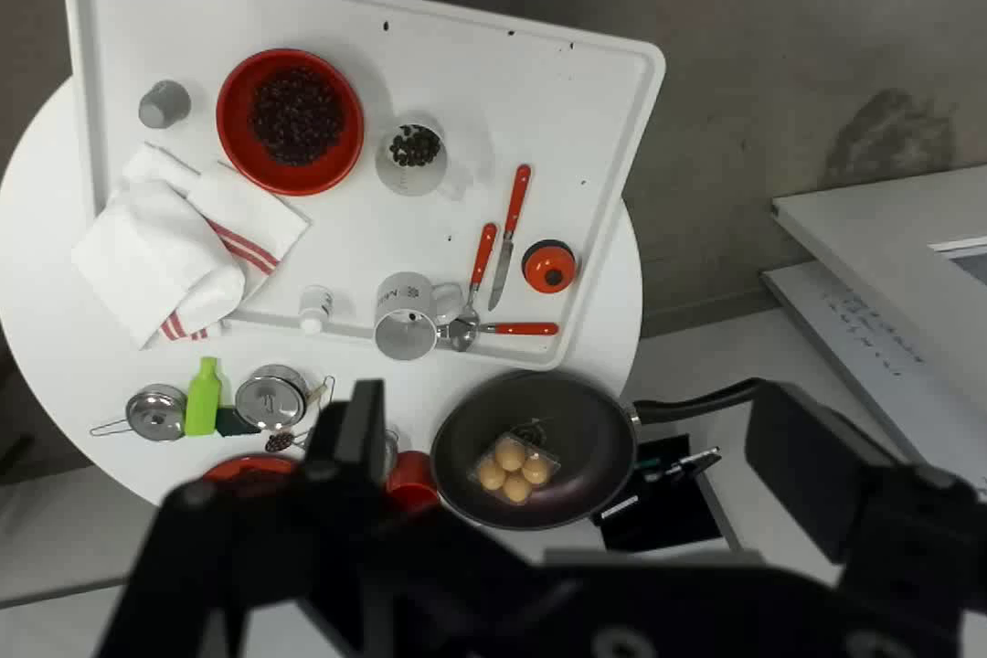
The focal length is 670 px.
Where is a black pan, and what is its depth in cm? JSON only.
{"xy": [597, 424], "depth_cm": 103.5}
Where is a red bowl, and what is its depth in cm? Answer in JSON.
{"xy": [236, 129], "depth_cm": 76.2}
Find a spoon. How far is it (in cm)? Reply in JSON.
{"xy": [482, 253], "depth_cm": 87.9}
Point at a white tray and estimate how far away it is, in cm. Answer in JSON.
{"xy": [565, 120], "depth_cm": 79.8}
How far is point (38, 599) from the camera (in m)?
1.482
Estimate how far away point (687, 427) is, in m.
1.373
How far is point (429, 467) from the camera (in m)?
1.045
